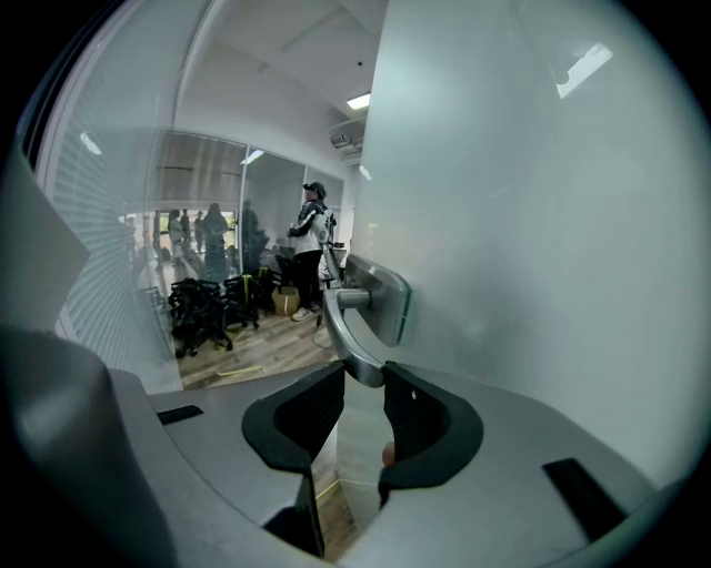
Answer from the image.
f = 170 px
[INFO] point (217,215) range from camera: 1.73 m.
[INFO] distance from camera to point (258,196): 2.11 m.
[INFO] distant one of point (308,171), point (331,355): Point (308,171).
